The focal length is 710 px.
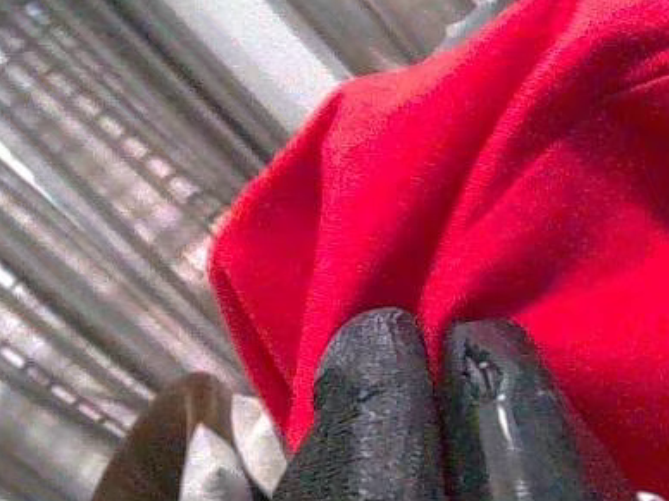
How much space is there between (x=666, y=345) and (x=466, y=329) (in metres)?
0.03

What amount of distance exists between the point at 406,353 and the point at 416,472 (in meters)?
0.02

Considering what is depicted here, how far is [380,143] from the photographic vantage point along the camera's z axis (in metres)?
0.10

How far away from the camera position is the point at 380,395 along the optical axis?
7.0 centimetres

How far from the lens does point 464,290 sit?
0.10m

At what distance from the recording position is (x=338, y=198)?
0.11 m

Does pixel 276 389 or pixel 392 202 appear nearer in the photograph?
pixel 392 202

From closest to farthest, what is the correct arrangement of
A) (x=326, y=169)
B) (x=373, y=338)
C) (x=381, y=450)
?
(x=381, y=450) → (x=373, y=338) → (x=326, y=169)

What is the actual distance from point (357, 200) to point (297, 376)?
3.1cm

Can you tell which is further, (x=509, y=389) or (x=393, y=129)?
(x=393, y=129)

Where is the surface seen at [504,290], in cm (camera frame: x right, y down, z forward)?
(2.5, 0.6, 9.9)

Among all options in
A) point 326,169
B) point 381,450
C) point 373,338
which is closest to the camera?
point 381,450

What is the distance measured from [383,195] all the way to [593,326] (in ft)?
0.12

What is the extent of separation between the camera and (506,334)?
0.09 meters

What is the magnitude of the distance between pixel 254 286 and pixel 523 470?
0.08 m

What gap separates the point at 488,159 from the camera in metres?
0.10

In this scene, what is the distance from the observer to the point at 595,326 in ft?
0.32

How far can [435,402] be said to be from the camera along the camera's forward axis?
0.08 m

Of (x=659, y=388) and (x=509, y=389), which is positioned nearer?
(x=509, y=389)

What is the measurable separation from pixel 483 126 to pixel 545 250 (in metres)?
0.02

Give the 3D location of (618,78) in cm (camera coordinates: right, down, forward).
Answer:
(4.1, -2.5, 9.8)

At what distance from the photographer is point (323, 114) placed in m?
0.12

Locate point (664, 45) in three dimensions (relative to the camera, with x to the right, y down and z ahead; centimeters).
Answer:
(4.6, -2.9, 9.5)
